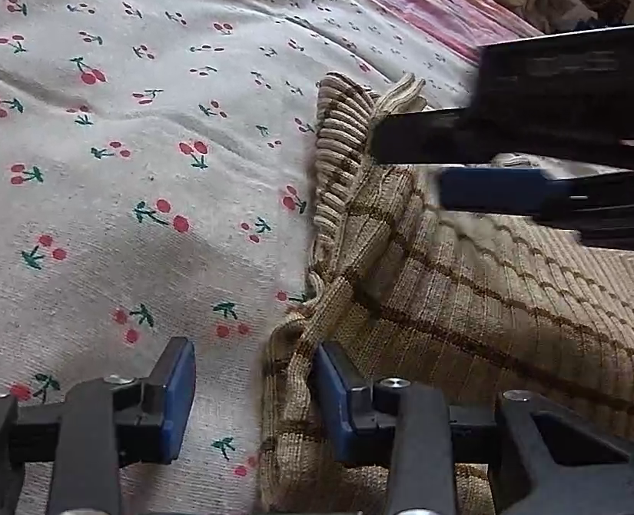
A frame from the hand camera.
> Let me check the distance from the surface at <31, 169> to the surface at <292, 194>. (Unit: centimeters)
The 3D distance between the surface at <31, 169> and the surface at <292, 194> comes to 10.7 cm.
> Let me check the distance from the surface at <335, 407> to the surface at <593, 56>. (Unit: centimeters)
The 3D distance between the surface at <335, 407> and the surface at <593, 56> comes to 10.3 cm.
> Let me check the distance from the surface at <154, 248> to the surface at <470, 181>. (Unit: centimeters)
The 3D distance between the surface at <154, 248> and the surface at <470, 181> comes to 12.2 cm.
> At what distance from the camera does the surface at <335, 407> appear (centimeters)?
The surface at <335, 407> lies at roughly 11.6 cm from the camera.
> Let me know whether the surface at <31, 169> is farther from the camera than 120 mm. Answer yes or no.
Yes
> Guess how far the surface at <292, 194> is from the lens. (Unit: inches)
Along the camera's viewing axis, the surface at <292, 194> is 9.4 in out.
